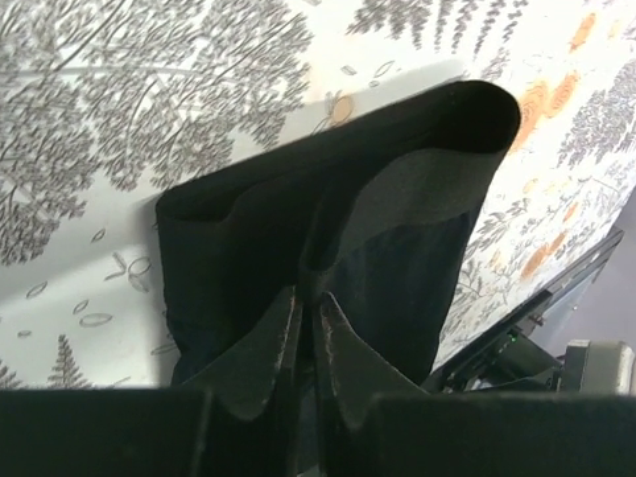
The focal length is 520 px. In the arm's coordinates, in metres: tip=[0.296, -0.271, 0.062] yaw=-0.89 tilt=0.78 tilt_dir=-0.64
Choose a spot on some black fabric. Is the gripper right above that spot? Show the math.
Black fabric: at (362, 210)
Where the gripper would land: (243, 250)
Gap right in the image ≈ 0.052 m
Gap up in the image ≈ -0.007 m (as if seen from straight overhead; perspective puts the point's pixel above the landing spot)
Image right, in the arm's axes = (cos(yaw), sin(yaw)) = (cos(-0.89), sin(-0.89)) = (0.629, -0.777)
Image up, in the arm's axes = (-sin(yaw), cos(yaw)) = (0.777, 0.629)
Move = gap right × image right + gap up × image up = 0.052 × (0.629, -0.777) + (-0.007) × (0.777, 0.629) = (0.027, -0.045) m
New position = tip + move = (0.296, -0.271) + (0.027, -0.045) = (0.323, -0.316) m
Length of the move = √(0.027² + (-0.045)²) = 0.052 m
Lined up (within 0.02 m)? 0.052 ≥ 0.02, so no
